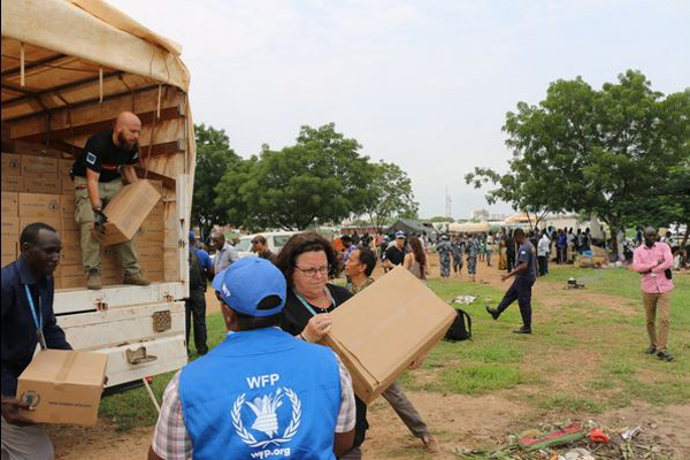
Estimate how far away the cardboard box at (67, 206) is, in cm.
427.7
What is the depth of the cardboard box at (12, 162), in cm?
473.4
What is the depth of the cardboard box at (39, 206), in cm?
406.6
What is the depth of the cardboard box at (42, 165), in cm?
492.0
